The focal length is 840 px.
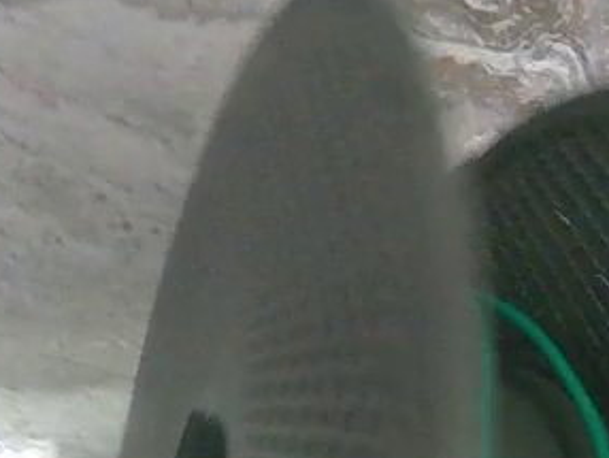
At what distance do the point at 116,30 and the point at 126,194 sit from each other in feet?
0.143

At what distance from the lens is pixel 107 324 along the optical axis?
0.781 ft

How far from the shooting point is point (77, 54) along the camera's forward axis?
22.1 cm

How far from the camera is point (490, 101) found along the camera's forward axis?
0.812 feet

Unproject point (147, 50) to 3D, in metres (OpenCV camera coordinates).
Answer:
(-0.041, -0.047, 0.224)

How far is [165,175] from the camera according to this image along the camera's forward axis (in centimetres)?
23.2

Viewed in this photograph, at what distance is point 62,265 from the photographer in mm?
232

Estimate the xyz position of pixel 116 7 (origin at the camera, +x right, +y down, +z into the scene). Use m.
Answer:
(-0.049, -0.058, 0.220)

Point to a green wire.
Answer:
[593, 427]

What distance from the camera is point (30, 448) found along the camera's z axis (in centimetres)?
24.1

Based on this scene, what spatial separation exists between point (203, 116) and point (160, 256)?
4.1 cm

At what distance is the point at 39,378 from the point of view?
23.7cm

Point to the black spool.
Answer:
(322, 358)

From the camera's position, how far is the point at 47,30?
0.218 metres
